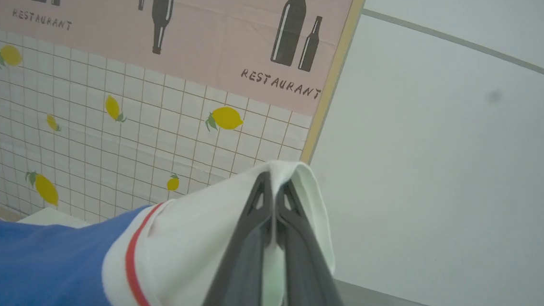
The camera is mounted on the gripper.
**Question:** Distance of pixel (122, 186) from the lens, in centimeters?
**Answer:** About 61.0 centimeters from the camera.

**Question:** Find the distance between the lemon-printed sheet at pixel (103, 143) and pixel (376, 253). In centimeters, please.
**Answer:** It's about 88.0 centimeters.

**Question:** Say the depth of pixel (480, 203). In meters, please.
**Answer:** Around 0.709 meters.

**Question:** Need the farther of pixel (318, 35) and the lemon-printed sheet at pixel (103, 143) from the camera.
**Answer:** I think the lemon-printed sheet at pixel (103, 143).

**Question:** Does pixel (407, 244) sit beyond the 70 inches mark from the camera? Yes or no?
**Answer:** no

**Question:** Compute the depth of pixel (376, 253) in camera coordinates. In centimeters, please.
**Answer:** 78.3 centimeters.

